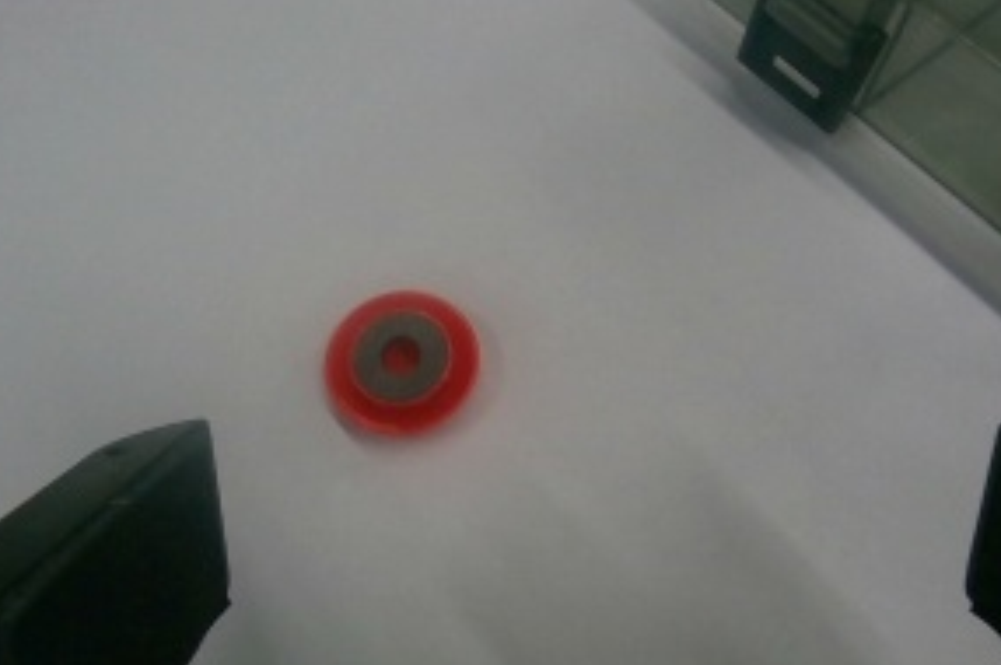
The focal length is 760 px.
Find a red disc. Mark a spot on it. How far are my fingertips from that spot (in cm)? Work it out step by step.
Where the fingertips would meet: pixel (580, 456), depth ≈ 11.2 cm
Red disc: pixel (404, 348), depth ≈ 14.3 cm
Ahead = object depth - fingertip depth = 14.3 - 11.2 = 3.1 cm
Right of the fingertips ≈ -3.1 cm
Down from the fingertips ≈ -1.9 cm
Total distance = sqrt(ahead^2 + right^2 + down^2) = sqrt(3.1^2 + (-3.1)^2 + (-1.9)^2) = 4.8 cm
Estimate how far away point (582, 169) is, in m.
0.162
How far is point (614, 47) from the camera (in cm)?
17.3
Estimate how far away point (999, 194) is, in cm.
14.3
